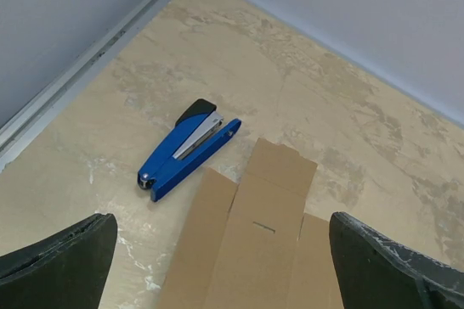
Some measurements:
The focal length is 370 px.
Q: Depth of the cardboard located at 251,302 from the viewer (centimeters)? Return JSON.
A: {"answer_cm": 38.9}
Q: Could you tell me the width of the blue stapler located at 195,139 (centimeters)? Return JSON.
A: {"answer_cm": 5.0}
